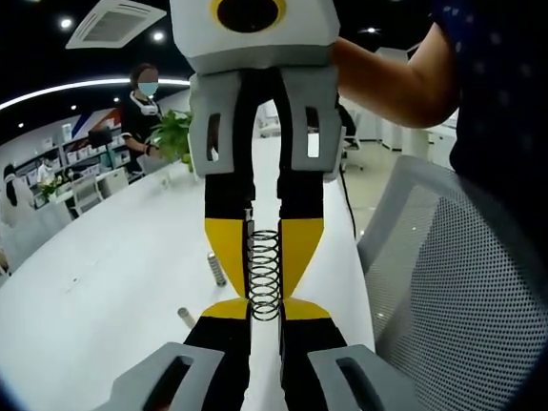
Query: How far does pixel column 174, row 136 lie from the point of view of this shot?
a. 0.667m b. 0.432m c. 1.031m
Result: a
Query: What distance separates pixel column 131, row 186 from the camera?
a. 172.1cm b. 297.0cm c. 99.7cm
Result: c
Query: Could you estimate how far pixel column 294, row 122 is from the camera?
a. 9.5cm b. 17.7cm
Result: a
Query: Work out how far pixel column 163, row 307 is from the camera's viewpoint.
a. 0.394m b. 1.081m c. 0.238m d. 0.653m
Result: c
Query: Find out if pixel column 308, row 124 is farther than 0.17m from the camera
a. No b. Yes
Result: a
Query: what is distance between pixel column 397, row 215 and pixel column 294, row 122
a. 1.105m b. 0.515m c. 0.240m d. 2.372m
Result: c
